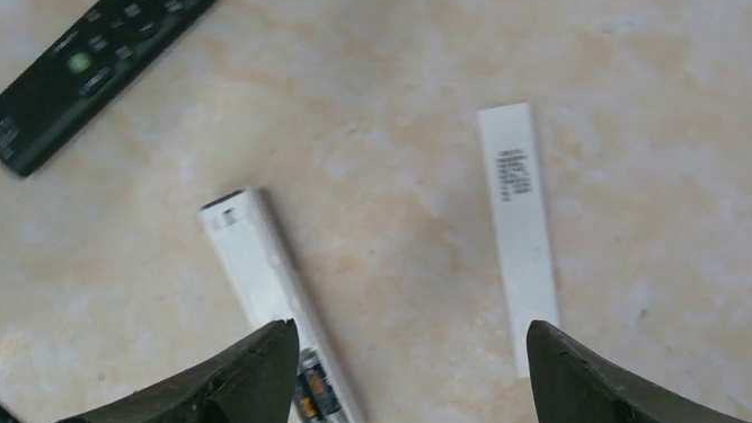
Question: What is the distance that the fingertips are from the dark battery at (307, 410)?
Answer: Estimated at 14.3 centimeters.

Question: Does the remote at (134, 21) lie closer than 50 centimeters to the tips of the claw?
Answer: yes

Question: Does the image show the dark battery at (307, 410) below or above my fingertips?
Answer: The dark battery at (307, 410) appears below the fingertips in the image.

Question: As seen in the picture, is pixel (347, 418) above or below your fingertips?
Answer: In the picture, pixel (347, 418) is below the fingertips.

